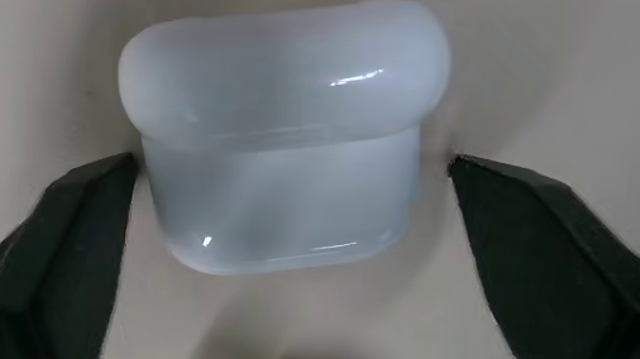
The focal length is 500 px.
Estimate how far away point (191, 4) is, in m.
0.092
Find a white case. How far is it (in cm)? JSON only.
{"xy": [278, 129], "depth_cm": 7.5}
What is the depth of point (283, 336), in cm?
11.6
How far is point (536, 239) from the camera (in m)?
0.075
